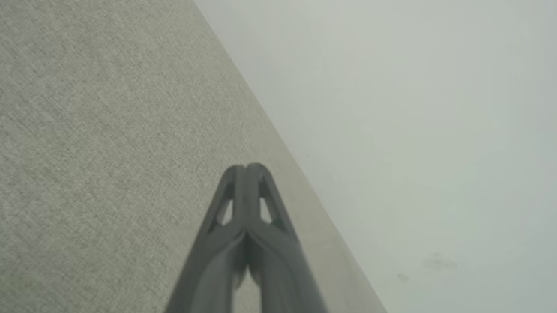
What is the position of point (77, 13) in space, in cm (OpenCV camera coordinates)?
(-12.3, -8.8, 21.7)

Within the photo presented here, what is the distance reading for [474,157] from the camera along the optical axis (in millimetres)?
721

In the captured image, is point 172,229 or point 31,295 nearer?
point 31,295

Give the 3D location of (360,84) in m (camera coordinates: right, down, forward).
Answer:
(0.148, -0.129, 0.655)

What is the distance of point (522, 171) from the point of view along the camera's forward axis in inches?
28.61

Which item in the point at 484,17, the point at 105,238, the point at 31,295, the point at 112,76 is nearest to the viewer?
the point at 31,295

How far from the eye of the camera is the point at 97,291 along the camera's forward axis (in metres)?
0.174

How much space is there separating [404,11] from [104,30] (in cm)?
48.9

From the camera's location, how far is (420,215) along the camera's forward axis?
0.821 m

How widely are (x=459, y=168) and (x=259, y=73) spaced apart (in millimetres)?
437

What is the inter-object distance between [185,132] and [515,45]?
0.574 meters

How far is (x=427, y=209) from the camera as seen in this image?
2.652 ft

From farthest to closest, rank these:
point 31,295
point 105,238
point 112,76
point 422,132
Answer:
point 422,132 → point 112,76 → point 105,238 → point 31,295

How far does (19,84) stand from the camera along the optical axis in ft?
0.555

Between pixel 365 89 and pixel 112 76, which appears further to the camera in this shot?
pixel 365 89

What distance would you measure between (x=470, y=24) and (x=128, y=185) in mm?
584

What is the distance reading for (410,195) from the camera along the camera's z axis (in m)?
0.790

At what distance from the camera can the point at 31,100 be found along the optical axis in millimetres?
173

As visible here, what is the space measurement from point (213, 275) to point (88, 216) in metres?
0.138

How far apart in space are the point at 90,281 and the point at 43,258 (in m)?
0.025

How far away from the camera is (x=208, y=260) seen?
0.243 ft

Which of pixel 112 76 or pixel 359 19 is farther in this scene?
pixel 359 19

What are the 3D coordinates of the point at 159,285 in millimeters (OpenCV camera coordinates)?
(-67, 73, 206)
